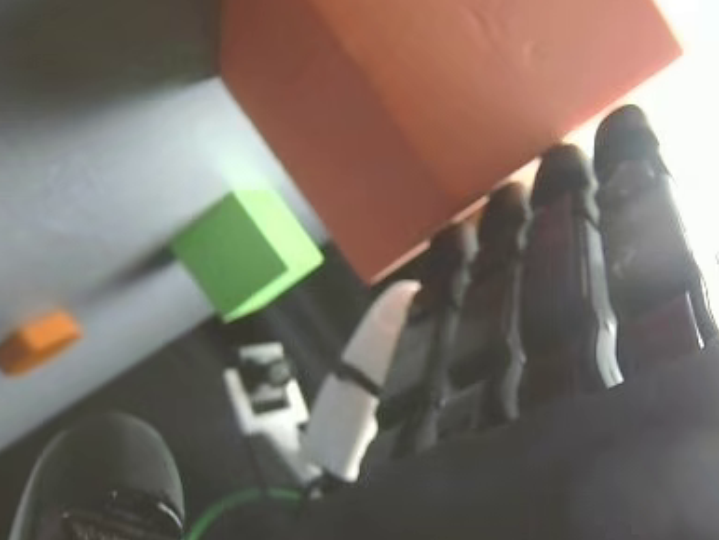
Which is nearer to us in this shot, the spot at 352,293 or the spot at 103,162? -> spot at 103,162
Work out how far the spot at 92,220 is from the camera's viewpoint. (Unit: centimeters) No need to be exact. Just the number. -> 32
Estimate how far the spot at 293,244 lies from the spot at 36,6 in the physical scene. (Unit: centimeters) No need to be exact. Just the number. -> 28
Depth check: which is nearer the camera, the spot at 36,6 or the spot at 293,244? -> spot at 36,6
